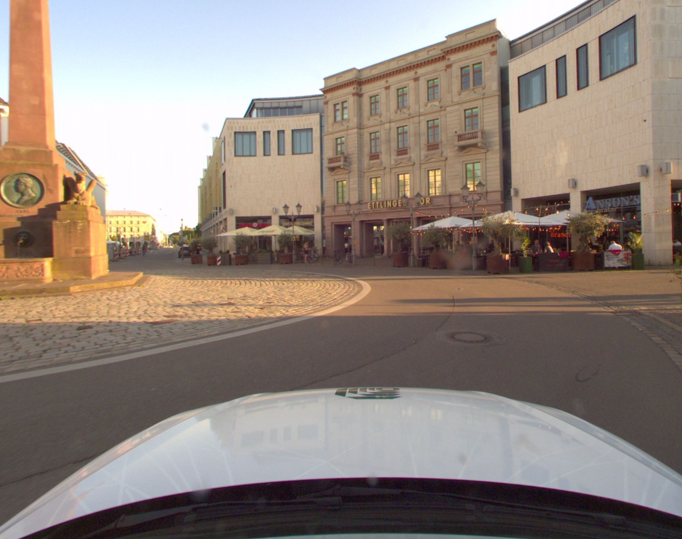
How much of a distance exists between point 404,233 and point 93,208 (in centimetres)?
1636

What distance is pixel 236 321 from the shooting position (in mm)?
7482

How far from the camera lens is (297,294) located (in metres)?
11.0

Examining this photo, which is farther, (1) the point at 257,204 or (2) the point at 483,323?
(1) the point at 257,204

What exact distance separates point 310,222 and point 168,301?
2976cm

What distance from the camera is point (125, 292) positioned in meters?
11.8

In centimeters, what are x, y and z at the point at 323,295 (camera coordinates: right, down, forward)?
(-43, 67, 1085)

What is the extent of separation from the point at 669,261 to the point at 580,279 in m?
7.51

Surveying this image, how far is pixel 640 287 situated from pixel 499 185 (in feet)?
57.9

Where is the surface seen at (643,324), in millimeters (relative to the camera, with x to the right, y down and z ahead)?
(5353, 959, 6768)

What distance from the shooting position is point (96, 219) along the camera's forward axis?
553 inches

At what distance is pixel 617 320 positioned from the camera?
23.6ft

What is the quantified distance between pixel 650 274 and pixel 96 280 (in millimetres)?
19392

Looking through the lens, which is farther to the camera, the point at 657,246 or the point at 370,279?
the point at 657,246

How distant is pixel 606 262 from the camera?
17118mm

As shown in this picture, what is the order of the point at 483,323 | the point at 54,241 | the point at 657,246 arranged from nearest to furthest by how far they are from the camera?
the point at 483,323
the point at 54,241
the point at 657,246

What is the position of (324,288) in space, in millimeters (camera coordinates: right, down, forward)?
(-456, 569, 12363)

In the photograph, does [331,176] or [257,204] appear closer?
[331,176]

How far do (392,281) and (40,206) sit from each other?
37.7 feet

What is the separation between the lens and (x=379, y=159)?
34304mm

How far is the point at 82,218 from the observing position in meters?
12.6

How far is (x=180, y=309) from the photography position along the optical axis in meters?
8.75

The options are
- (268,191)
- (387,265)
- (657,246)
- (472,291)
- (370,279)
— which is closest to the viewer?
(472,291)
